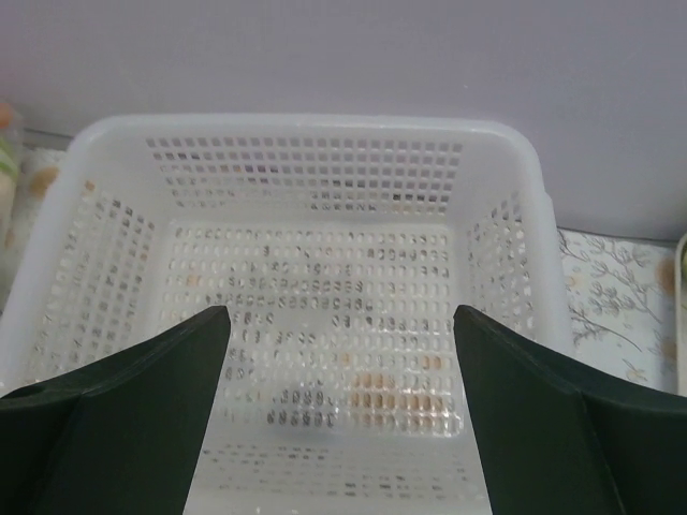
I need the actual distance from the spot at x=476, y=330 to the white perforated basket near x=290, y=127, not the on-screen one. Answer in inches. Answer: Approx. 9.4 inches.
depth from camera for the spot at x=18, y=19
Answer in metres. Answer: Approx. 0.324 metres.
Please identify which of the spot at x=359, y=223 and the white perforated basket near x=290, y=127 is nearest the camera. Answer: The white perforated basket near x=290, y=127.
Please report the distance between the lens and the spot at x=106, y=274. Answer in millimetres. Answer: Approx. 332 millimetres.
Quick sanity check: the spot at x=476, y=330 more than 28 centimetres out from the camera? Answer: No.
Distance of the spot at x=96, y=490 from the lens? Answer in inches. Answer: Approx. 2.9 inches.
